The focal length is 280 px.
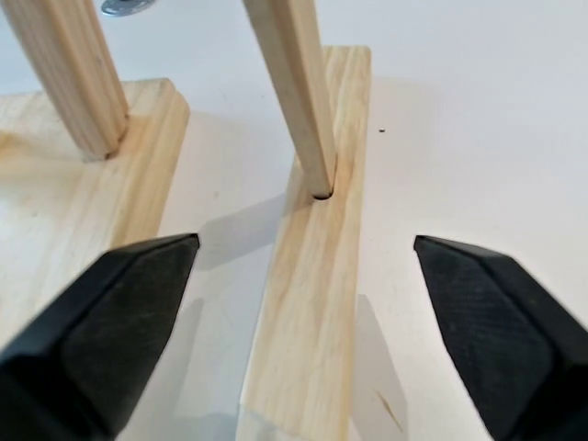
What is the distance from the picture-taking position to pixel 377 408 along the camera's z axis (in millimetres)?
108

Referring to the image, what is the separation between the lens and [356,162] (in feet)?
0.423

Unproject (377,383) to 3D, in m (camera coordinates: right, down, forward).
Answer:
(0.031, 0.060, 0.112)

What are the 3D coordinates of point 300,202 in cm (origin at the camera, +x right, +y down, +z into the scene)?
(0.1, -1.3, 12.0)

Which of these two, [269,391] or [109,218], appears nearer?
[269,391]

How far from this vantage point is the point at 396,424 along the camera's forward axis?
0.344 ft

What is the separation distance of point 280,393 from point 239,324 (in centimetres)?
4.6

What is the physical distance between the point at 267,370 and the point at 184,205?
11.1cm

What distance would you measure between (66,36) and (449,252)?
15.2 cm

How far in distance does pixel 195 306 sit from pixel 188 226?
4.7 centimetres

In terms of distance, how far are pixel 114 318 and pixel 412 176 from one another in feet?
0.500

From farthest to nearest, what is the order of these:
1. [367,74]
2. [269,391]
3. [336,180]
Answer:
[367,74] > [336,180] > [269,391]

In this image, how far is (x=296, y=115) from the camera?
0.083 metres

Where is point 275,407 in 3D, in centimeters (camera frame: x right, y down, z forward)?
(-0.7, 5.4, 8.7)

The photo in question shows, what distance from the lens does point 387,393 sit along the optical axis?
110 millimetres

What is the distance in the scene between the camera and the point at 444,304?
0.082m

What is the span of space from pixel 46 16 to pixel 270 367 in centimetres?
14.2

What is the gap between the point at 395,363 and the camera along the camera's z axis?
11.5cm

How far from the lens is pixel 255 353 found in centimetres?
9.5

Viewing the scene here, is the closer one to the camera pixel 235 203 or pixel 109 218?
pixel 109 218

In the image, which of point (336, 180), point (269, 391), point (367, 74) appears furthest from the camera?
point (367, 74)

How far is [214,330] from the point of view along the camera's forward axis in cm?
12.8

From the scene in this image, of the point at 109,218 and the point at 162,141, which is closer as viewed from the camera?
the point at 109,218
